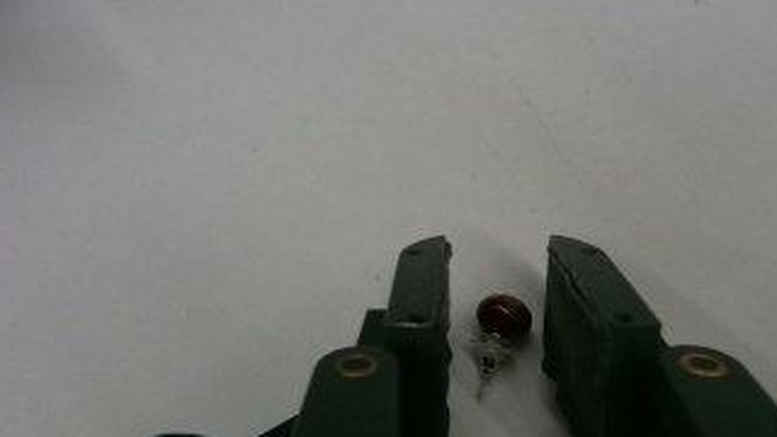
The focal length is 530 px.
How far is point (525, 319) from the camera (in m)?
0.106
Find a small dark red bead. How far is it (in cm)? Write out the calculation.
Pixel: (503, 311)
Edge pixels: (477, 316), (530, 316)
Size in pixels = 530 − 477 = 53 px
Physical size ≈ 1.1 cm
Distance = focal length × physical size / size in pixels = 530 × 1.1 / 53 = 11.0 cm
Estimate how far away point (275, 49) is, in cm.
15.9
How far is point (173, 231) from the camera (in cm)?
13.3
